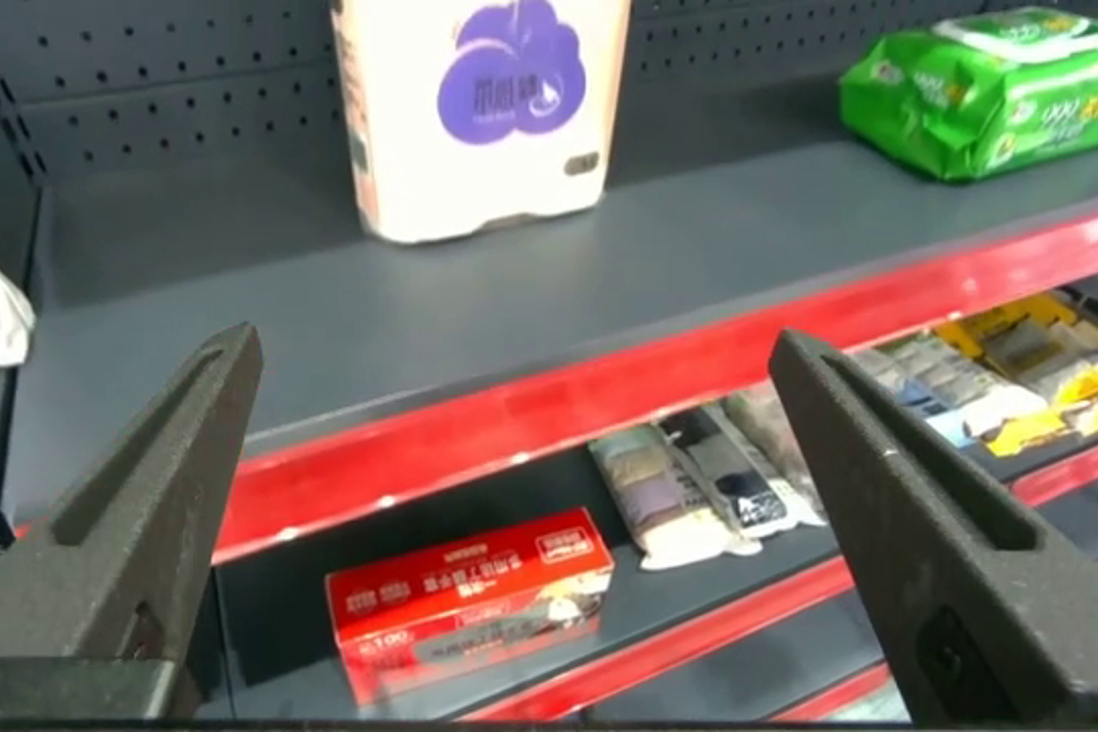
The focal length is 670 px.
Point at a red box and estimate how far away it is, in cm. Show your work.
Location: (446, 608)
Edge pixels: (339, 642), (608, 556)
Size in pixels = sqrt((608 - 339)^2 + (642 - 556)^2) = 282 px
Actual size: about 24.0 cm
Depth = focal length * actual size / size in pixels = 670 * 24.0 / 282 = 57.0 cm
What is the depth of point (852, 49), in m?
0.659
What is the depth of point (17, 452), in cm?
28.9
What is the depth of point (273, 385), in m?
0.315
